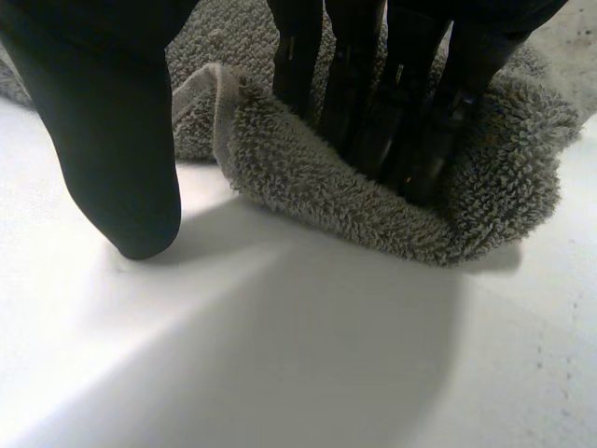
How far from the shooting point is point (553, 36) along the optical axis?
500 mm

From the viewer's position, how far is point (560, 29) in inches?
19.47
